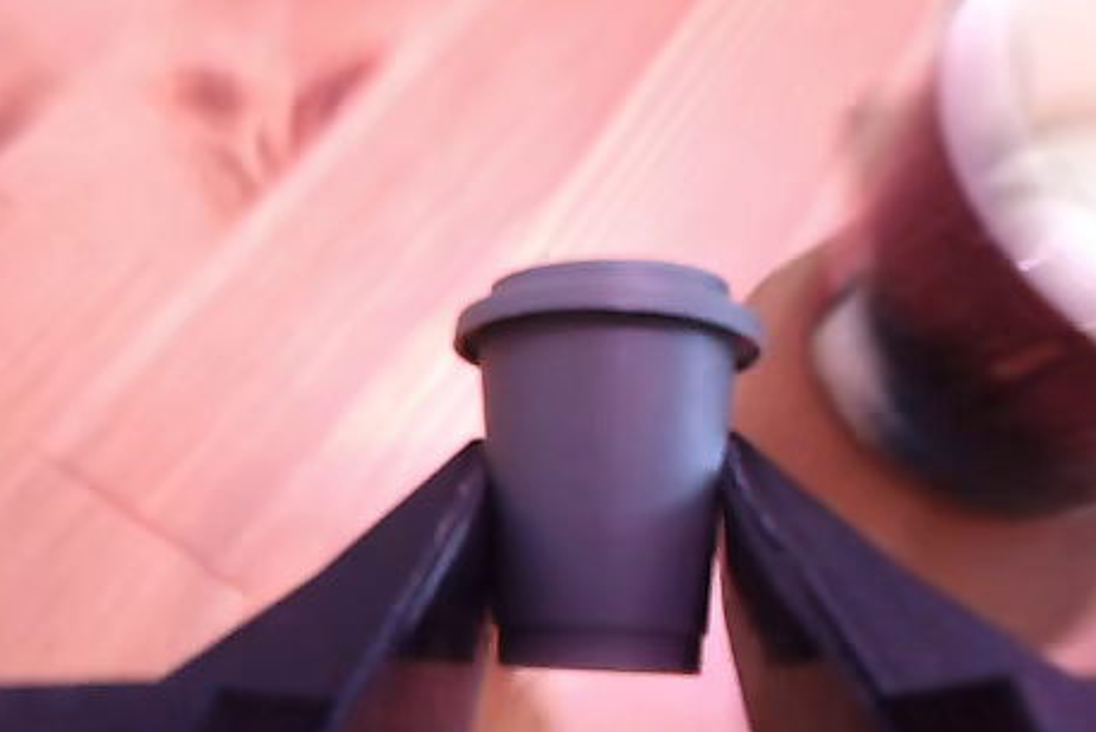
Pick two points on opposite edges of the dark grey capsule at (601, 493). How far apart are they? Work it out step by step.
True size ≈ 4.0 cm
Edges: (595, 667), (610, 260)
Size in pixels = sqrt((610 - 595)^2 + (667 - 260)^2) = 407 px
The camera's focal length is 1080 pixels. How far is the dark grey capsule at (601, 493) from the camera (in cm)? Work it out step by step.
Distance = focal length * true size / size in pixels = 1080 * 4.0 / 407 = 10.6 cm
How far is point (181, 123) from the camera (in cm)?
22.1
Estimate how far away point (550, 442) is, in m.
0.110
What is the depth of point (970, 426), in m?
0.174
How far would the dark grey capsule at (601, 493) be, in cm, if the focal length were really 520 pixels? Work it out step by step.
Distance = focal length * true size / size in pixels = 520 * 4.0 / 407 = 5.1 cm
